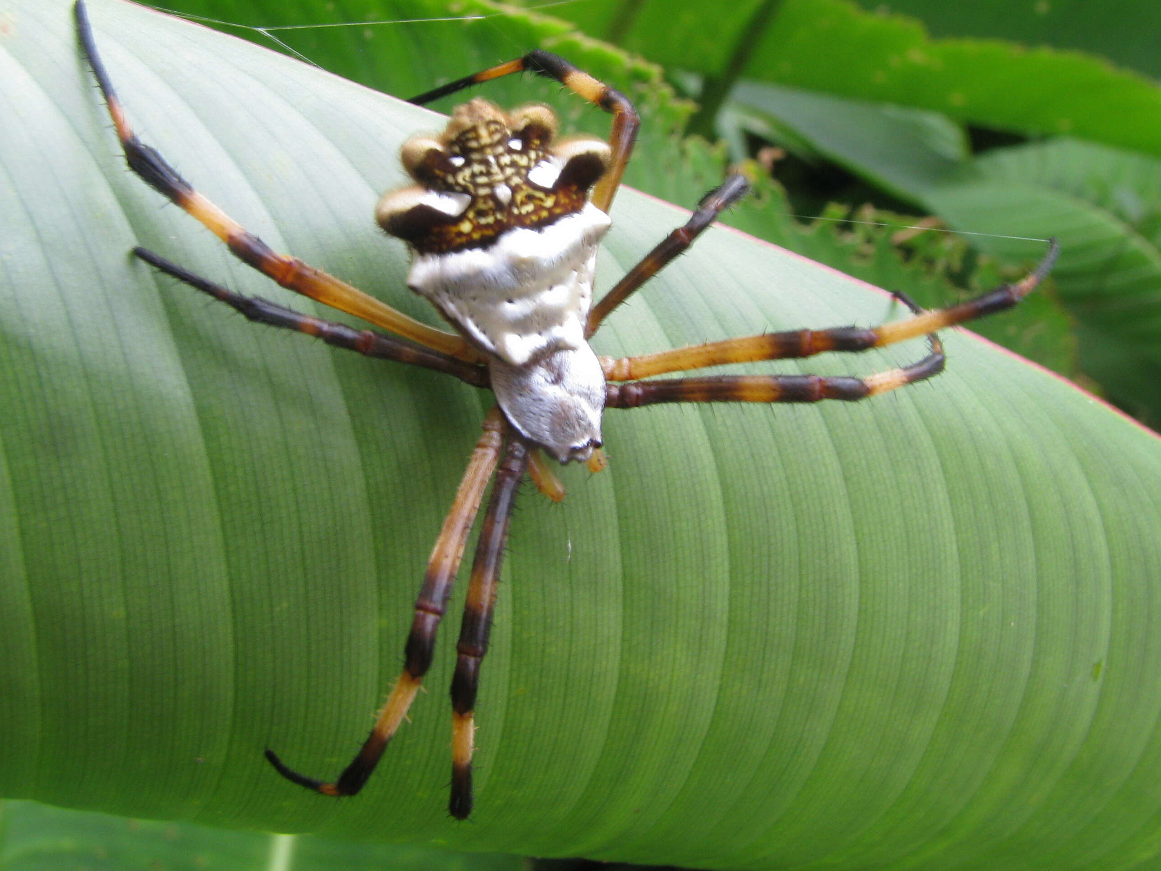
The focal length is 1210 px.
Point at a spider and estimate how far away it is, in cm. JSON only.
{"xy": [518, 333], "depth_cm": 7.2}
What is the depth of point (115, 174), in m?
0.064
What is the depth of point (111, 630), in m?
0.060
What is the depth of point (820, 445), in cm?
7.4
